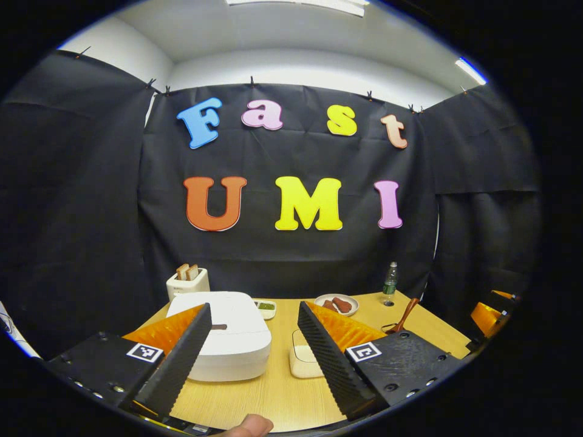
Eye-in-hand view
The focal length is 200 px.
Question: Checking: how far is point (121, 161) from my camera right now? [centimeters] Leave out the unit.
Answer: 59.8

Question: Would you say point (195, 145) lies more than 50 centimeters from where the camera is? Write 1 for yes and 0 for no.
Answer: 1

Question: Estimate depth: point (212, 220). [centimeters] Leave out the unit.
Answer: 85.4

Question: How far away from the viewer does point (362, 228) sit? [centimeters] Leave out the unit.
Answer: 93.6

